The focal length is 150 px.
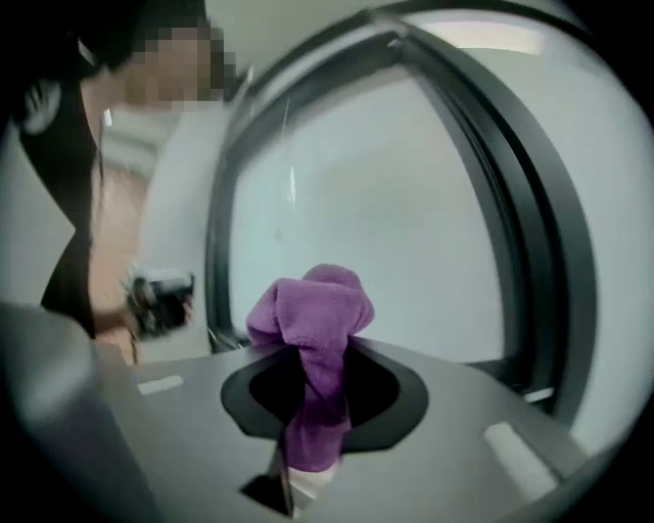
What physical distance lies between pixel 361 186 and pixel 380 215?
0.272 feet

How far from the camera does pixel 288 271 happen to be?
423mm

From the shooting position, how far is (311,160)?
0.405 meters

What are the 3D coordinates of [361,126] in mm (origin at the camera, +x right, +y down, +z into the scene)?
(84, -342, 319)

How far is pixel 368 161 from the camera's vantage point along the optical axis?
307 mm

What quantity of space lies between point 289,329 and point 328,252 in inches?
10.86

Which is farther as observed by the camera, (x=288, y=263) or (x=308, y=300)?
(x=288, y=263)

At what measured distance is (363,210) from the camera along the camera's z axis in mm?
310

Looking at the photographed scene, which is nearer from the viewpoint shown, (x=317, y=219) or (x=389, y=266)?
(x=389, y=266)

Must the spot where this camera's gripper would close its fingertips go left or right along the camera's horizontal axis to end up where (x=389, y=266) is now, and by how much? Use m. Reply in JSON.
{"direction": "right", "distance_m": 0.120}

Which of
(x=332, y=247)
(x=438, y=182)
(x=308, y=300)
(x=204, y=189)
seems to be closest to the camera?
(x=308, y=300)

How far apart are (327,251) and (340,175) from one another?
0.190m

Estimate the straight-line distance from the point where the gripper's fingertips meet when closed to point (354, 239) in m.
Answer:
0.241

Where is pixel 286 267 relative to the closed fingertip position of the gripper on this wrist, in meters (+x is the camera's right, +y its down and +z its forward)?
(-0.112, -0.031, 0.323)

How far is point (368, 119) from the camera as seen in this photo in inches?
12.08

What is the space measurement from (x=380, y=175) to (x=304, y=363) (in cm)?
34.1

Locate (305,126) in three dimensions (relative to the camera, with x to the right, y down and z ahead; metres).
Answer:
(-0.080, -0.458, 0.430)

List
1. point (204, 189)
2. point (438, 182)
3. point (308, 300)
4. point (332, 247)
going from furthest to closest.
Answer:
point (204, 189)
point (332, 247)
point (438, 182)
point (308, 300)

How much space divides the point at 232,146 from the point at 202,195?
0.927ft

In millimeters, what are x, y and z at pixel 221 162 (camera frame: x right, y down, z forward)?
(-525, -474, 594)

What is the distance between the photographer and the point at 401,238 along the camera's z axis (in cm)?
26.4

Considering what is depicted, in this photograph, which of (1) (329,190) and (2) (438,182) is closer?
(2) (438,182)

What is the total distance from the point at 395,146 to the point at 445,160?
108mm

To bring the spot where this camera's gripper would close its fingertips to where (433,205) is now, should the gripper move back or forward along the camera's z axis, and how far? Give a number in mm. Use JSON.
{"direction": "forward", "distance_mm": 126}

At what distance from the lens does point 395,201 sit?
0.272m

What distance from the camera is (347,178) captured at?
0.336m

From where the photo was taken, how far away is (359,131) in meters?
0.322
